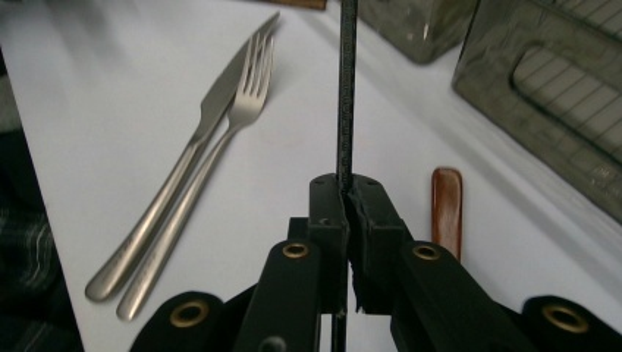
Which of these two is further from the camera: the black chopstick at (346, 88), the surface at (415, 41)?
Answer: the surface at (415, 41)
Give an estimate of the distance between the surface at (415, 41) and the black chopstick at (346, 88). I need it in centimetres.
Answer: around 14.4 cm
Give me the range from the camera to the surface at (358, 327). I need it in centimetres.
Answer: around 15.3 cm
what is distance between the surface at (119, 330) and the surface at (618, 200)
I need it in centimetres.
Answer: around 25.7 cm
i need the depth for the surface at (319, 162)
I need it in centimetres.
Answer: around 19.6 cm
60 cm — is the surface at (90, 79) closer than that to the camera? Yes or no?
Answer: yes
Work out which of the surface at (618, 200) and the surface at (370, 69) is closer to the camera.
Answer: the surface at (618, 200)
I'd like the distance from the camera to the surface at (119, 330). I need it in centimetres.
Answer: around 17.3 cm
